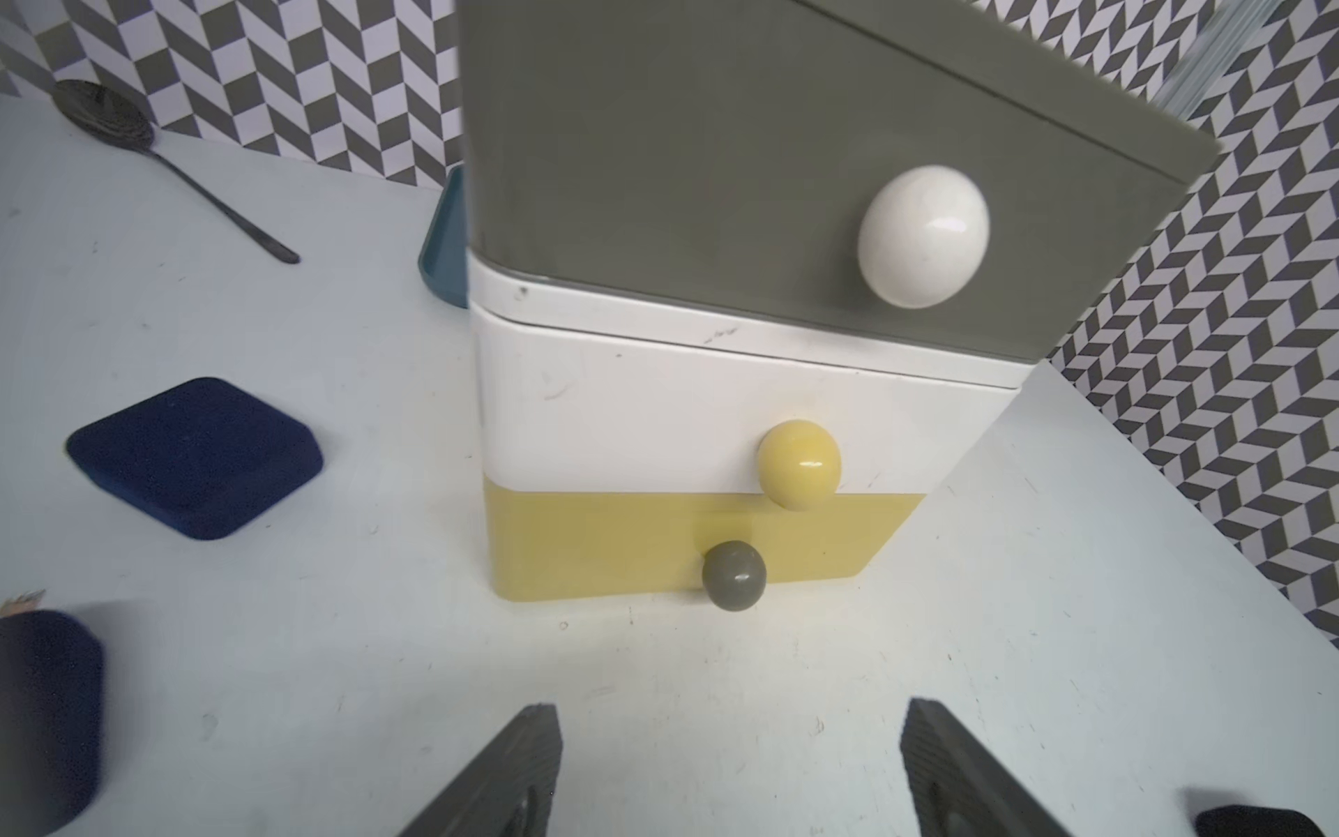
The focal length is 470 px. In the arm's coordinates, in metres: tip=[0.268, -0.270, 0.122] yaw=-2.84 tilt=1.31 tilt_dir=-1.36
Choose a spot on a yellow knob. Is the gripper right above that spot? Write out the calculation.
Yellow knob: at (797, 451)
Where the gripper would land: (614, 831)
Gap right in the image ~ 0.031 m
Gap up in the image ~ 0.079 m
Image right, in the arm's axes = (cos(yaw), sin(yaw)) = (cos(-2.84), sin(-2.84)) = (-0.955, -0.297)
Image up, in the arm's axes = (-sin(yaw), cos(yaw)) = (0.297, -0.955)
Move = gap right * image right + gap up * image up = 0.031 * (-0.955, -0.297) + 0.079 * (0.297, -0.955) = (-0.006, -0.085) m
Goal = tip + move = (0.268, -0.270) + (-0.006, -0.085) = (0.262, -0.355) m
Length of the move = sqrt((-0.006)**2 + (-0.085)**2) = 0.085 m
Lined up (within 0.02 m)? 0.085 >= 0.02, so no
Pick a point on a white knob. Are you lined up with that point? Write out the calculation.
White knob: at (927, 216)
Where the gripper would land: (614, 831)
Gap right in the image ~ 0.028 m
Gap up in the image ~ 0.075 m
Image right, in the arm's axes = (cos(yaw), sin(yaw)) = (cos(-2.84), sin(-2.84)) = (-0.955, -0.297)
Image up, in the arm's axes = (-sin(yaw), cos(yaw)) = (0.297, -0.955)
Move = gap right * image right + gap up * image up = 0.028 * (-0.955, -0.297) + 0.075 * (0.297, -0.955) = (-0.004, -0.080) m
Goal = tip + move = (0.268, -0.270) + (-0.004, -0.080) = (0.264, -0.350) m
Length of the move = sqrt((-0.004)**2 + (-0.080)**2) = 0.080 m
Lined up (within 0.02 m)? 0.080 >= 0.02, so no
